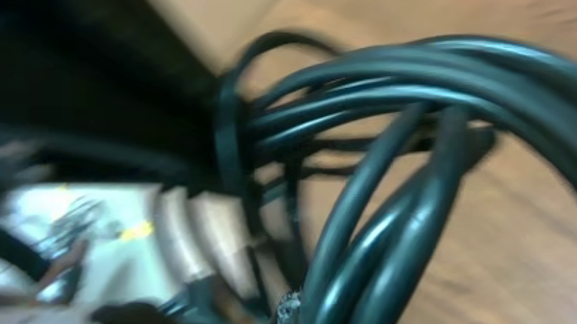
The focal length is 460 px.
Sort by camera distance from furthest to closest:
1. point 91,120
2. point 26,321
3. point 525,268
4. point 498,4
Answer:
point 498,4, point 525,268, point 26,321, point 91,120

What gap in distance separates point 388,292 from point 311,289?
1.3 centimetres

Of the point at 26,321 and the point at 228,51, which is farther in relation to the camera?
the point at 228,51

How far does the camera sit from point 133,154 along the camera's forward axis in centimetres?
11.0

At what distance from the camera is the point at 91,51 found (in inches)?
4.21

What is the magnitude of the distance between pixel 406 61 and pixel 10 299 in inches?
13.41

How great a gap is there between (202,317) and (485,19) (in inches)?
18.24

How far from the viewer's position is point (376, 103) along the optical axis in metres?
0.10

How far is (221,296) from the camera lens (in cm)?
51.4

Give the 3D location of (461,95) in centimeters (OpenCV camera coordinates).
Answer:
(3.5, -1.3, 8.8)

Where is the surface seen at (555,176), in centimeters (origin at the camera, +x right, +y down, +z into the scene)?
(22.6, 1.2, 36.6)

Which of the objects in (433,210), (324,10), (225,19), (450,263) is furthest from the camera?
(225,19)

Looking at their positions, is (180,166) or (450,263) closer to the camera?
(180,166)

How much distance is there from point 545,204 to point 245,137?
0.33 meters

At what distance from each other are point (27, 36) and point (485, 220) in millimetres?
371

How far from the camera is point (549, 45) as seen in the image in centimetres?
43.7

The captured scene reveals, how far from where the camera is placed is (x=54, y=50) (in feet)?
0.34

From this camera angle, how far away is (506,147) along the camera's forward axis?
0.41 meters

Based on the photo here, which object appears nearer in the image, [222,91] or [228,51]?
[222,91]

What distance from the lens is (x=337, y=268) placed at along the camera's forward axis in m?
0.07

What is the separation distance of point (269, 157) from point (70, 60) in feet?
0.17

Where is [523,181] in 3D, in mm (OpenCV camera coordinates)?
(206, 18, 380)

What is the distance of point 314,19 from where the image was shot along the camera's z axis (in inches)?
29.68
